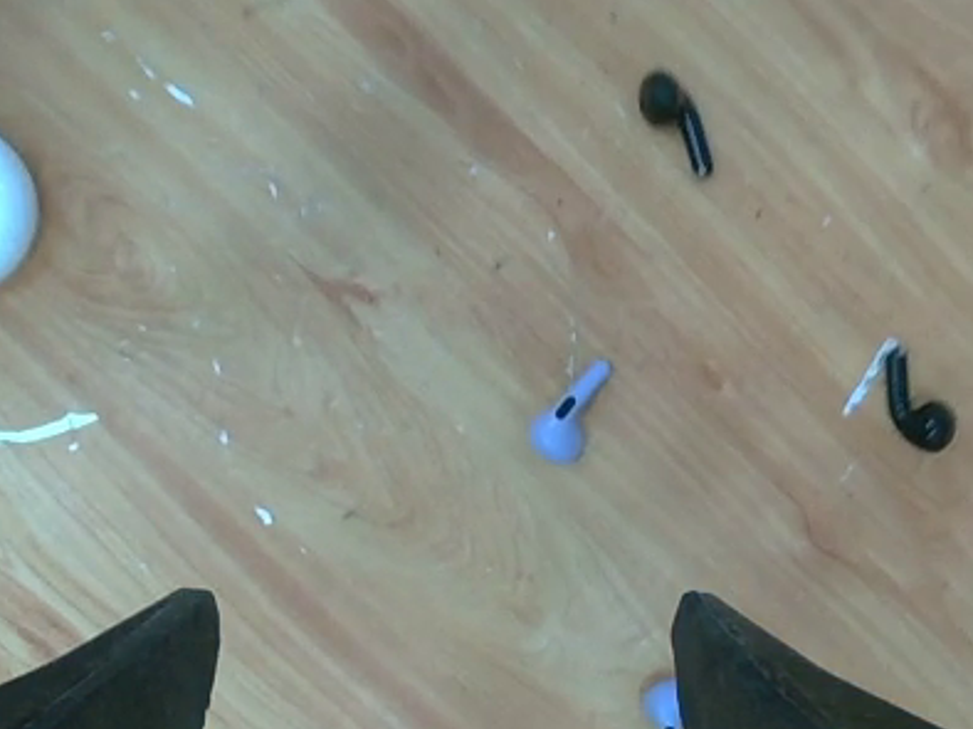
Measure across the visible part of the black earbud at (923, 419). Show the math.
Actual span ≈ 2.8 cm
Opposite edges: (885, 371), (945, 446)
Span in pixels = √((945 - 885)² + (446 - 371)²) = 96 px
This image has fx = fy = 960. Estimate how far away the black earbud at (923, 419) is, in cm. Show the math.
Depth = focal length · actual span / span in pixels = 960 · 2.8 / 96 = 28.0 cm
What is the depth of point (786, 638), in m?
0.297
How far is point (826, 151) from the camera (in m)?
0.281
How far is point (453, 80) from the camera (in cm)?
27.9
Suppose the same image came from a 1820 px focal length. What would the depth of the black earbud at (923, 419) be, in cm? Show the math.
Depth = focal length · actual span / span in pixels = 1820 · 2.8 / 96 = 53.1 cm
